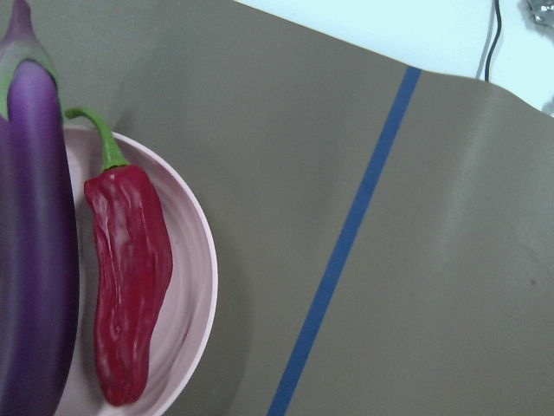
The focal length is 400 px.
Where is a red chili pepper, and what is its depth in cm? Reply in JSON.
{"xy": [133, 247], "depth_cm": 22.1}
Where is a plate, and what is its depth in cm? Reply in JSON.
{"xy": [185, 320], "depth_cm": 23.8}
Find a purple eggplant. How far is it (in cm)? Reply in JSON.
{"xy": [39, 251], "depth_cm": 21.2}
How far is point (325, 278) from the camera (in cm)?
25.4
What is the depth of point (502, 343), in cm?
24.5
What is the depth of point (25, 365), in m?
0.205
